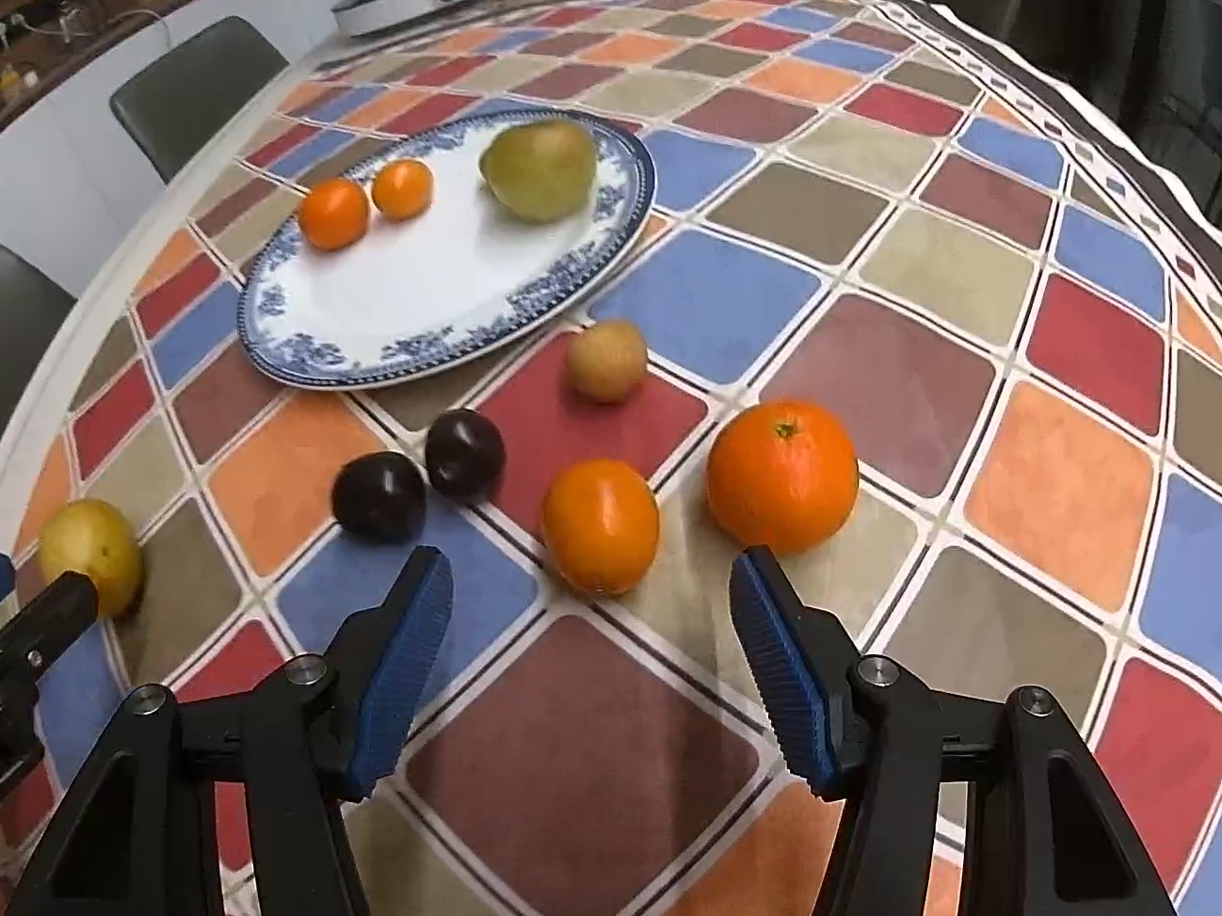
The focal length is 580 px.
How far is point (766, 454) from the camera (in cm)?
13.3
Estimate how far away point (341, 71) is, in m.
0.571
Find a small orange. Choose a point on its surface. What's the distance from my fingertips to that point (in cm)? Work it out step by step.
Where the fingertips would meet: at (595, 561), depth ≈ 12.9 cm
Small orange: at (602, 525), depth ≈ 13.7 cm
Ahead = object depth - fingertip depth = 13.7 - 12.9 = 0.8 cm
Right of the fingertips ≈ 0.2 cm
Down from the fingertips ≈ -0.7 cm
Total distance = sqrt(ahead^2 + right^2 + down^2) = sqrt(0.8^2 + 0.2^2 + (-0.7)^2) = 1.1 cm
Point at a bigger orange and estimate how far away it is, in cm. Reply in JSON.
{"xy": [782, 475], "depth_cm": 13.1}
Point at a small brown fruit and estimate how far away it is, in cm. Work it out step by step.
Position in the image: (606, 362)
Edge pixels: (564, 361), (648, 361)
Apparent size = 648 - 564 = 84 px
True size ≈ 2.6 cm
Distance = focal length * true size / apparent size = 580 * 2.6 / 84 = 18.0 cm
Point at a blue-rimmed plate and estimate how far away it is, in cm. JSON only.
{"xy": [357, 346], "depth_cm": 22.0}
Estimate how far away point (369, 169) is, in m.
0.321
